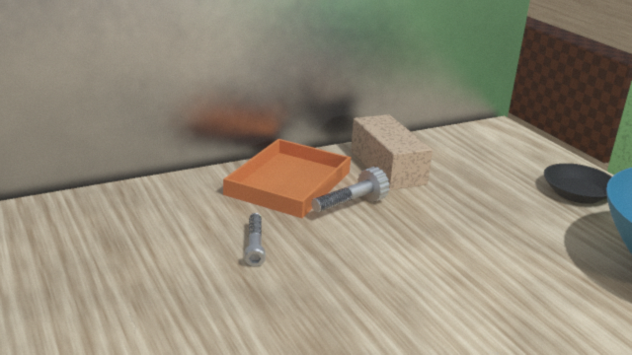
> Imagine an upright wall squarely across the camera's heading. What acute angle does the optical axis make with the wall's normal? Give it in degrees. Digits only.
27
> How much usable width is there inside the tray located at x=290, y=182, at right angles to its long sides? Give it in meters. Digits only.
0.071
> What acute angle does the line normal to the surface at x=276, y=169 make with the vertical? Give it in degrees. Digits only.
0
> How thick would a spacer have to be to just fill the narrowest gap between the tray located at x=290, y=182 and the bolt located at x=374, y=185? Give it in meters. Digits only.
0.005
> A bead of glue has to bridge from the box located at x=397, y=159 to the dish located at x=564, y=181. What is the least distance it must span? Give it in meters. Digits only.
0.104
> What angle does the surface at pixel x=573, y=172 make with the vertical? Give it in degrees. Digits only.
41
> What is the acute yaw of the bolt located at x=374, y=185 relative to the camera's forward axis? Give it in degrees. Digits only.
48
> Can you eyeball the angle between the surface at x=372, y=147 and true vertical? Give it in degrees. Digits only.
0
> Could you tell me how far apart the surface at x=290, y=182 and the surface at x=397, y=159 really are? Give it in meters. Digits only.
0.096
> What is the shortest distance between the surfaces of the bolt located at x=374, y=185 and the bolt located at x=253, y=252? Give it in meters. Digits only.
0.043
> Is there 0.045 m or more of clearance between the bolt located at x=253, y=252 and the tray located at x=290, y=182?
No.
